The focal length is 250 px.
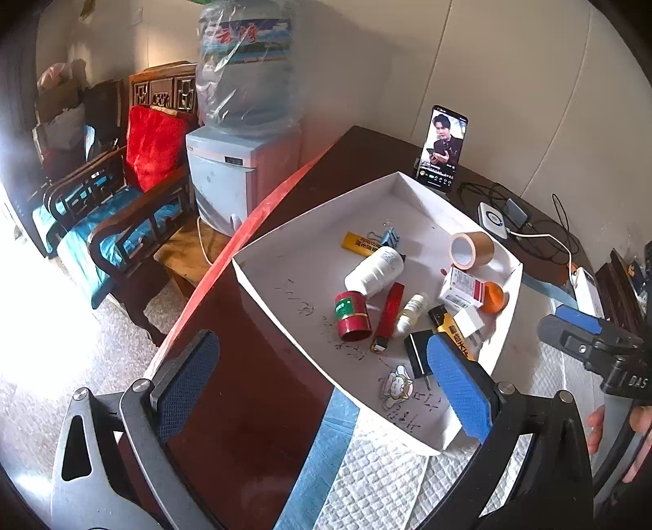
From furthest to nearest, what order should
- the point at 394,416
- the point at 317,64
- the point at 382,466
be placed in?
the point at 317,64 → the point at 394,416 → the point at 382,466

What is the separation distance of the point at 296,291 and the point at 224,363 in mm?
102

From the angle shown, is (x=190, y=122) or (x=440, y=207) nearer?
(x=440, y=207)

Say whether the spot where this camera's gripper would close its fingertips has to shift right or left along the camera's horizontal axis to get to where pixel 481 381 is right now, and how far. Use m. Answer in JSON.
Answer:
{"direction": "right", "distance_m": 0.056}

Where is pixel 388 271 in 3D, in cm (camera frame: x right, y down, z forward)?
(6.6, 0.5, 24.8)

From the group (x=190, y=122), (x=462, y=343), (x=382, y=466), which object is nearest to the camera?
(x=382, y=466)

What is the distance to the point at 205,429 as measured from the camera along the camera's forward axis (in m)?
0.158

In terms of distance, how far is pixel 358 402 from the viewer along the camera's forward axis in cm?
16.0

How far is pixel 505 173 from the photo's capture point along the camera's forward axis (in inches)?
21.92

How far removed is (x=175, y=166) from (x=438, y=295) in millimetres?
922

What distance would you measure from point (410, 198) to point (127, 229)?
2.475 ft

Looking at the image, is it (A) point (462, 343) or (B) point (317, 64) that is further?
(B) point (317, 64)

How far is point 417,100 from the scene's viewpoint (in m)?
0.533

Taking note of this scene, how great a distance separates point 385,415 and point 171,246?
0.829m

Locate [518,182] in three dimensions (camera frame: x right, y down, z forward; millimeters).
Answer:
(581, -251, 552)

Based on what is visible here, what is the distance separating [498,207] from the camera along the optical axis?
18.51 inches

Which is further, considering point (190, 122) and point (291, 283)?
point (190, 122)

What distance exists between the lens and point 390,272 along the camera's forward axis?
24.9cm

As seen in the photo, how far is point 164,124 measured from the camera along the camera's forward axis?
68.5 centimetres

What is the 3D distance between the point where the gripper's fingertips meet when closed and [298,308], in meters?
0.116

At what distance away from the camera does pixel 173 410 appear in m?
0.064

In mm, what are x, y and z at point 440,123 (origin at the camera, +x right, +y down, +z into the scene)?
(217, -263, 373)

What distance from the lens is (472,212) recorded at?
0.423 metres

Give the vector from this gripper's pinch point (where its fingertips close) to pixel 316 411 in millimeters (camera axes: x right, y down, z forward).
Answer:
(-6, 86, 54)

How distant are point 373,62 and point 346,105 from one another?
0.514 ft

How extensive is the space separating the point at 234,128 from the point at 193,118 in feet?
1.138

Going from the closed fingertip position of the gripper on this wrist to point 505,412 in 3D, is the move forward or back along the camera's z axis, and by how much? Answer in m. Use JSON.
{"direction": "back", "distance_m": 0.079}
